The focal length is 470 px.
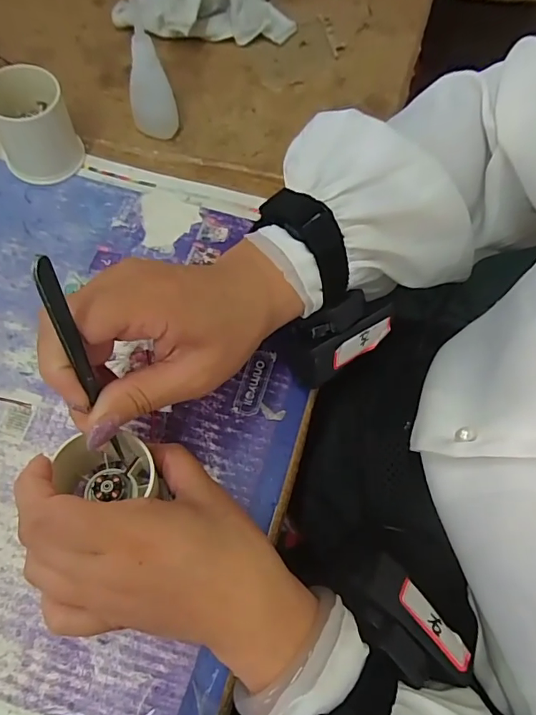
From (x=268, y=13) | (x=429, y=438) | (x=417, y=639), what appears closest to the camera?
(x=417, y=639)

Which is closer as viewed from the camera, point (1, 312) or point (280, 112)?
point (1, 312)

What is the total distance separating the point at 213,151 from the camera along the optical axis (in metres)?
0.391

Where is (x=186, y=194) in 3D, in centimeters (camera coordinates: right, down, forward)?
(-6.1, -11.7, 36.6)

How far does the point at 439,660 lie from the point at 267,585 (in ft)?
0.313

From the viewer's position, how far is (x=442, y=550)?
27.0 cm

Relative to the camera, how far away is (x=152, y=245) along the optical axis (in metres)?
0.346

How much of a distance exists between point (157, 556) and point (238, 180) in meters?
0.286

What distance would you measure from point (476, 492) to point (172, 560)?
5.79 inches

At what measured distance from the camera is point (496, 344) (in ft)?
0.821

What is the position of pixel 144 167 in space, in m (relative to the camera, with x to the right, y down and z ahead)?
(-0.095, -0.141, 0.379)

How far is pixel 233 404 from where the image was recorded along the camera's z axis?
0.292 metres

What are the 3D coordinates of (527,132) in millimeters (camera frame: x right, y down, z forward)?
(139, -118, 282)

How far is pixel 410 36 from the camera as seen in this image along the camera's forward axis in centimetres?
46.3

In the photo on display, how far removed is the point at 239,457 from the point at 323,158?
0.601ft

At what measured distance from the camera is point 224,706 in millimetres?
218

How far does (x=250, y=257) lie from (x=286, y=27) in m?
0.303

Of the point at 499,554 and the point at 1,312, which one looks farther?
the point at 1,312

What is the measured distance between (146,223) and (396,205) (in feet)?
0.573

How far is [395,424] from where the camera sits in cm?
33.5

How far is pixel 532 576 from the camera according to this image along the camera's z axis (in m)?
0.189

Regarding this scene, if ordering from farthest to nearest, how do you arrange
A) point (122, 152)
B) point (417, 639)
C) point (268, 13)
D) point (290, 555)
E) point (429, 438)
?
point (268, 13)
point (122, 152)
point (290, 555)
point (429, 438)
point (417, 639)

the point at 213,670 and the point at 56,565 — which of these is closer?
the point at 56,565
